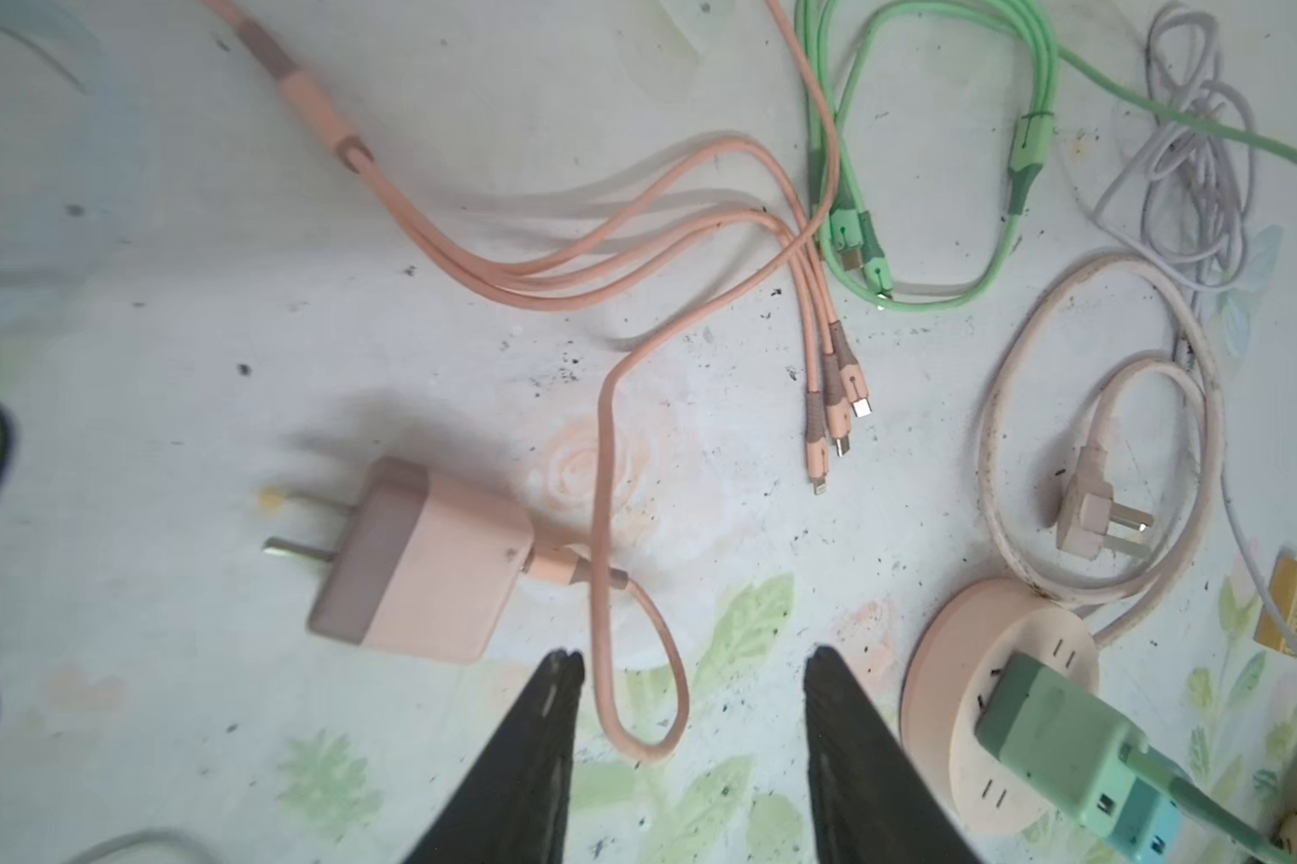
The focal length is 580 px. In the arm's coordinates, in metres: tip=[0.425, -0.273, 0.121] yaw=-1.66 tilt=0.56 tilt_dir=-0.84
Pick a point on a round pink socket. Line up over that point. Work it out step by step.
Round pink socket: pixel (949, 664)
Spot straight below the gripper: (559, 501)
Gap right in the picture ≈ 0.165 m
Gap up in the picture ≈ -0.084 m
Picture right, in the arm's axes = (cos(yaw), sin(yaw)) = (cos(-1.66), sin(-1.66)) = (-0.089, -0.996)
Picture up, in the arm's axes = (-sin(yaw), cos(yaw)) = (0.996, -0.089)
Move = gap right · picture right + gap up · picture up = 0.165 · (-0.089, -0.996) + (-0.084) · (0.996, -0.089) = (-0.098, -0.157) m
Goal = tip + move = (0.425, -0.273) + (-0.098, -0.157) = (0.327, -0.430) m
Length of the move = √((-0.098)² + (-0.157)²) = 0.185 m
Lined up already (within 0.02 m)? 0.185 ≥ 0.02, so no
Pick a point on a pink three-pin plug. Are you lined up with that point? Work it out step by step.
Pink three-pin plug: pixel (1096, 508)
Spot straight below the gripper: (559, 501)
Gap right in the picture ≈ 0.244 m
Gap up in the picture ≈ -0.025 m
Picture right, in the arm's axes = (cos(yaw), sin(yaw)) = (cos(-1.66), sin(-1.66)) = (-0.089, -0.996)
Picture up, in the arm's axes = (-sin(yaw), cos(yaw)) = (0.996, -0.089)
Move = gap right · picture right + gap up · picture up = 0.244 · (-0.089, -0.996) + (-0.025) · (0.996, -0.089) = (-0.047, -0.241) m
Goal = tip + move = (0.425, -0.273) + (-0.047, -0.241) = (0.378, -0.514) m
Length of the move = √((-0.047)² + (-0.241)²) = 0.246 m
Lined up (within 0.02 m)? 0.246 ≥ 0.02, so no
